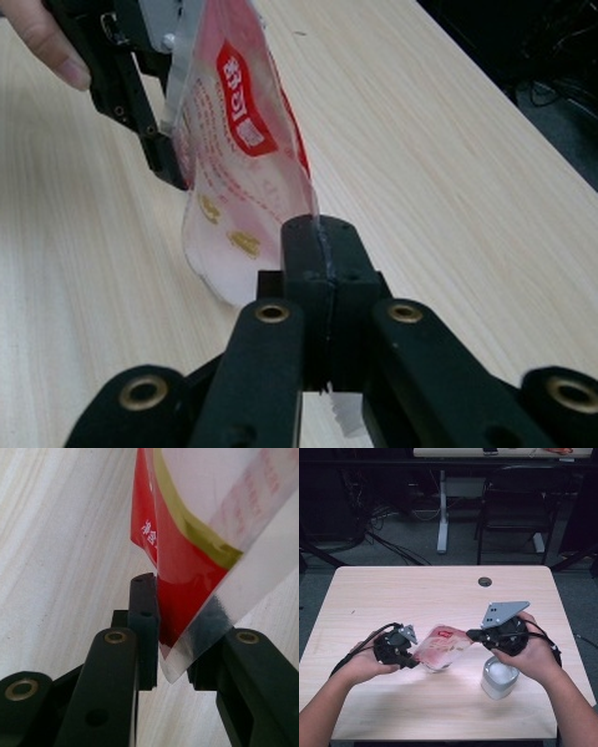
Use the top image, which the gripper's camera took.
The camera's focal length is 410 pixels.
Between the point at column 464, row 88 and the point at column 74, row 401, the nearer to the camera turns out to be the point at column 74, row 401.
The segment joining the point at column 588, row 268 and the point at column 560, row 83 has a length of 1.650 metres.
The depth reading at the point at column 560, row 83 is 1.703 metres.
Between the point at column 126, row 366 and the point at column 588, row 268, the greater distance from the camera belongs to the point at column 588, row 268.
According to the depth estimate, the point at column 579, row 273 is 0.389 metres from the camera.
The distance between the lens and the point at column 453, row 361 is 0.061 metres.
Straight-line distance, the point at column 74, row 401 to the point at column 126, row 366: 0.035 metres.
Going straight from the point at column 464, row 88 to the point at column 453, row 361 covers 0.517 metres.
